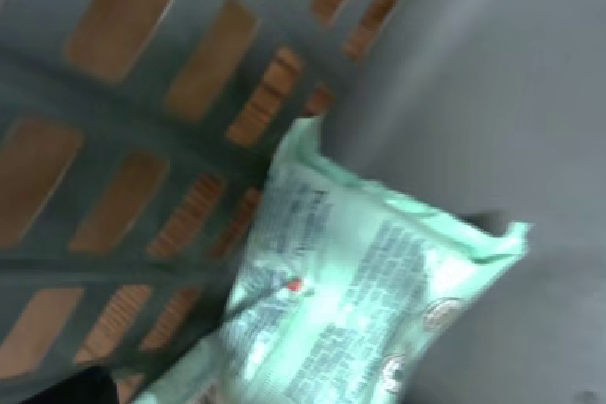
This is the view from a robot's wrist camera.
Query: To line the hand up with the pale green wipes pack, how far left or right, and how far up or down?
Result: right by 0.2cm and up by 0.8cm
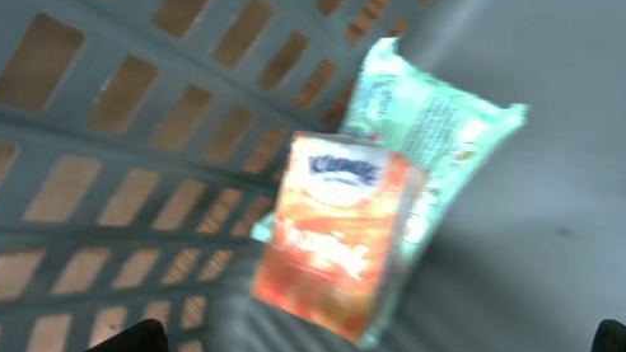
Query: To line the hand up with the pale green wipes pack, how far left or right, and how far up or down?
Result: right by 1.7cm and up by 2.7cm
